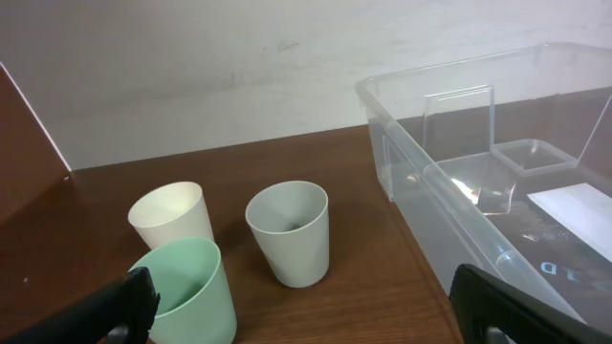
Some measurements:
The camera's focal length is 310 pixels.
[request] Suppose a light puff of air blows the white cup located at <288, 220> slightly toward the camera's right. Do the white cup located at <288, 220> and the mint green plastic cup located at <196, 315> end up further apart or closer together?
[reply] further apart
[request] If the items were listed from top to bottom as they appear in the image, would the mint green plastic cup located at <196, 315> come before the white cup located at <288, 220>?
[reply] no
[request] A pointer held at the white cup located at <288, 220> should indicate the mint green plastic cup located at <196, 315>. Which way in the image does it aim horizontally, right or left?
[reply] left
